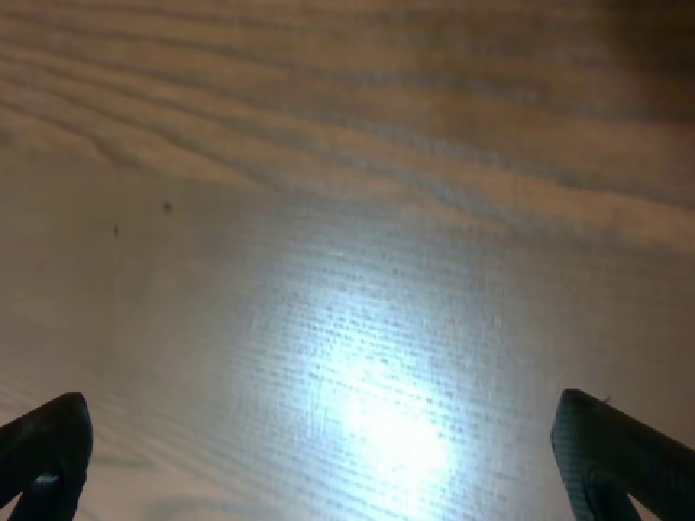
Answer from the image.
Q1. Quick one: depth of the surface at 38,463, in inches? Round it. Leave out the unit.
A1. 3

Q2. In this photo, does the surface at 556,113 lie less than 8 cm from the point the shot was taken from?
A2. no

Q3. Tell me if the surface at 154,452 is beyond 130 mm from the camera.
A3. yes

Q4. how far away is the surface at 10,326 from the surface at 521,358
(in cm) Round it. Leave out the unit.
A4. 31

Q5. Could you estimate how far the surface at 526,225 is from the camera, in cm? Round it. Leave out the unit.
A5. 19

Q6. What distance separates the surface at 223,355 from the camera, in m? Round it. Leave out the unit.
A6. 0.25

